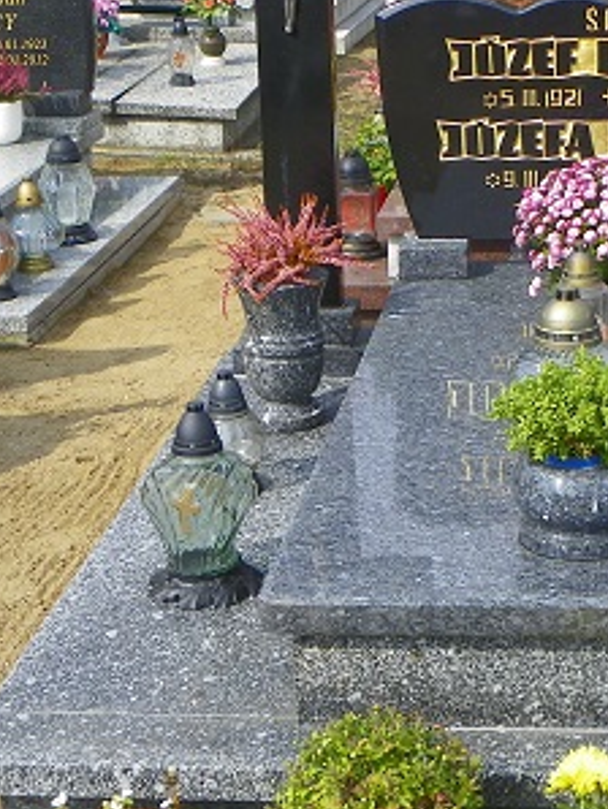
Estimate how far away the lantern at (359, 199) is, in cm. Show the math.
Edges: (359, 152), (358, 261)
Real size ≈ 32.3 cm
Size in the image = √((359 - 358)² + (261 - 152)²) = 109 px
Focal length ≈ 2000 px
Depth = focal length × real size / size in the image = 2000 × 32.3 / 109 = 592.7 cm
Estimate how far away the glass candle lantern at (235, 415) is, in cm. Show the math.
Edges: (213, 375), (258, 473)
Real size ≈ 22.0 cm
Size in the image = √((258 - 213)² + (473 - 375)²) = 108 px
Depth = focal length × real size / size in the image = 2000 × 22.0 / 108 = 407.4 cm
